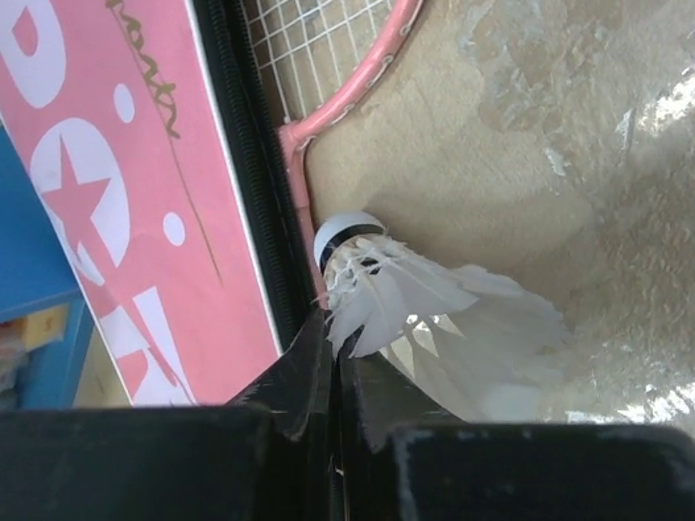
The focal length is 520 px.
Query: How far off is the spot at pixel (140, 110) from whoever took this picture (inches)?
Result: 8.9 in
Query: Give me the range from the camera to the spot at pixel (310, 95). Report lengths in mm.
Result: 183 mm
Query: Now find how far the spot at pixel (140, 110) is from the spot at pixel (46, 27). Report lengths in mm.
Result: 88 mm
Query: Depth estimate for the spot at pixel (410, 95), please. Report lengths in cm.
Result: 16.3 cm
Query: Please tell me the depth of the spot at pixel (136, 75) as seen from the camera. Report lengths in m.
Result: 0.217 m
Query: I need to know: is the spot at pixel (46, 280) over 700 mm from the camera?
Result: no
